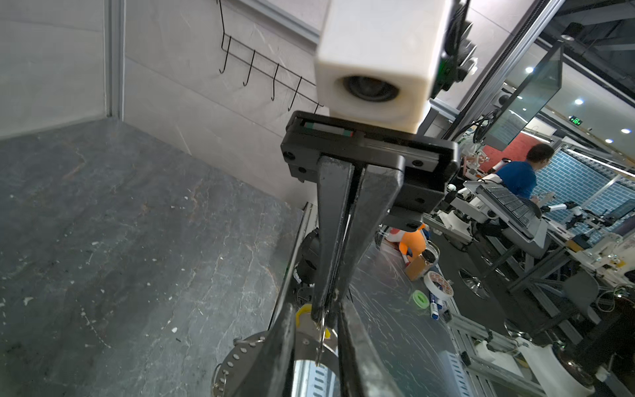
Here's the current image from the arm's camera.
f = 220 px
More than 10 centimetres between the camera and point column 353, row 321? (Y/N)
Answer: N
